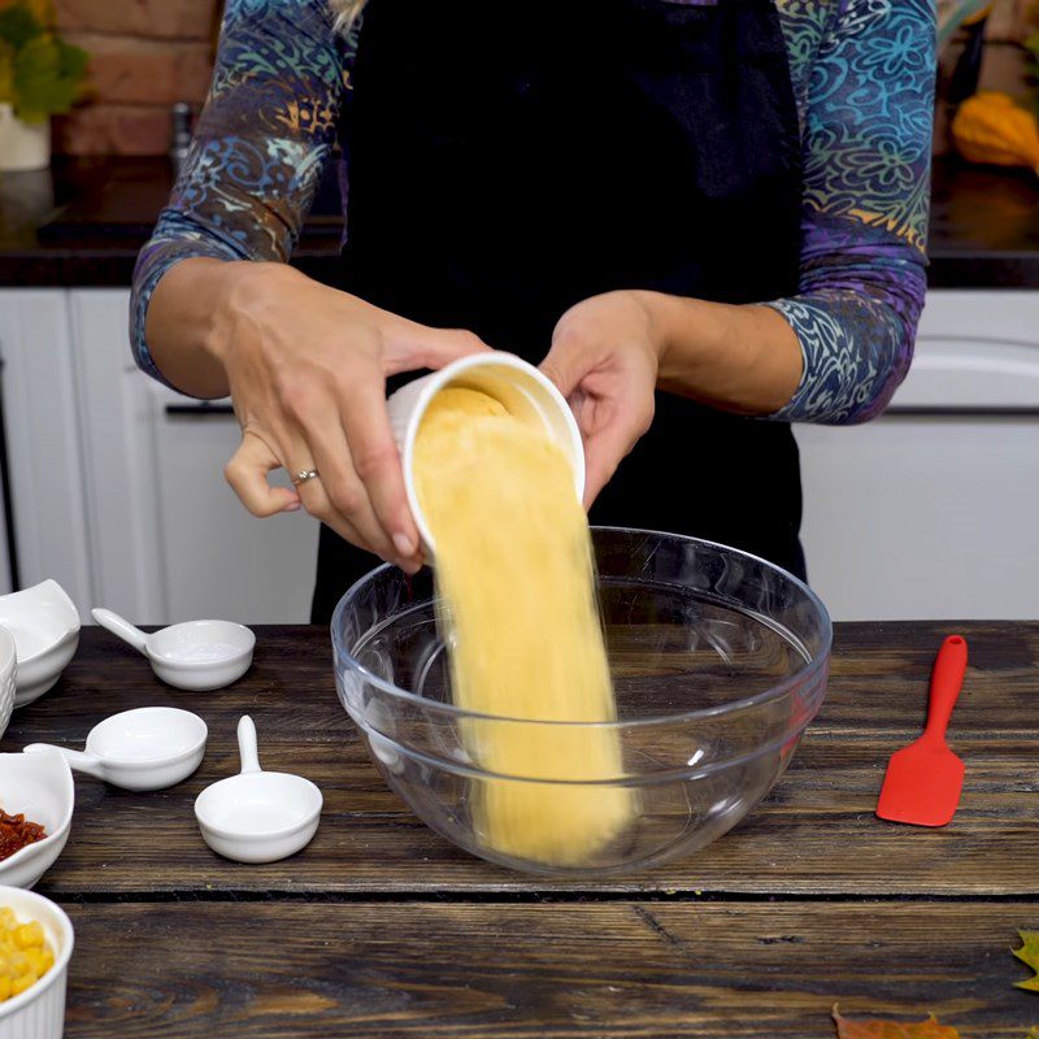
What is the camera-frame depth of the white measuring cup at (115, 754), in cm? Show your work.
Opposite edges: (24, 749), (205, 749)
True span across the view: about 13.6 cm
Span in pixels = 205 - 24 = 181 px
Focal length: about 1300 px
Depth = focal length * true span / span in pixels = 1300 * 13.6 / 181 = 97.7 cm
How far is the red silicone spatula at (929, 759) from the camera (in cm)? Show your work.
Opposite edges: (959, 634), (911, 825)
True span across the view: about 14.3 cm
Span in pixels = sqrt((959 - 911)^2 + (825 - 634)^2) = 197 px
Depth = focal length * true span / span in pixels = 1300 * 14.3 / 197 = 94.4 cm
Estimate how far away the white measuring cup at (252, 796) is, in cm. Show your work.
Opposite edges: (236, 731), (320, 819)
True span across the view: about 8.4 cm
Span in pixels = sqrt((320 - 236)^2 + (819 - 731)^2) = 122 px
Depth = focal length * true span / span in pixels = 1300 * 8.4 / 122 = 89.5 cm
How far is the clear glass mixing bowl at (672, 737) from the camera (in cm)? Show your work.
Opposite edges: (333, 681), (827, 681)
True span across the view: about 36.1 cm
Span in pixels = 827 - 333 = 494 px
Depth = focal length * true span / span in pixels = 1300 * 36.1 / 494 = 95.0 cm
